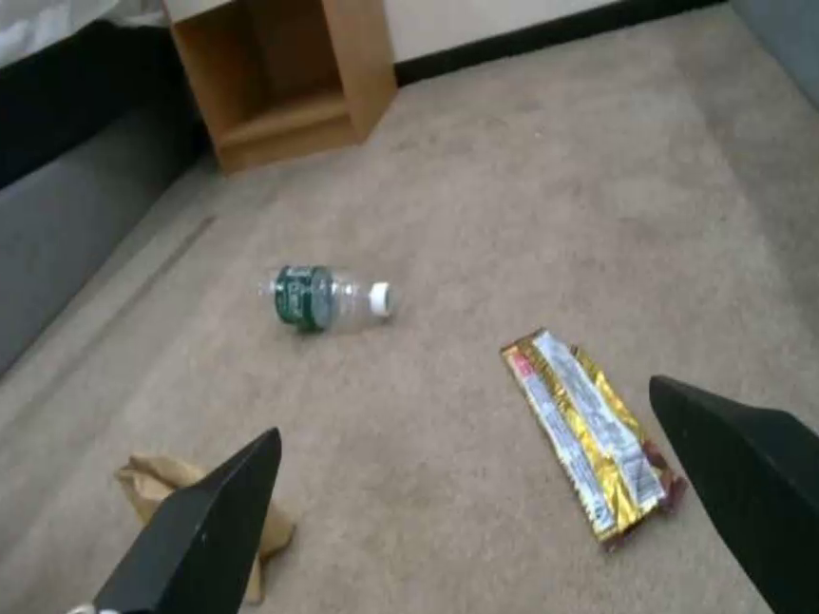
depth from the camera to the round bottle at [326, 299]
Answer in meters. 0.576 meters
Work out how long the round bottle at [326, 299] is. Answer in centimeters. 15.1 centimeters
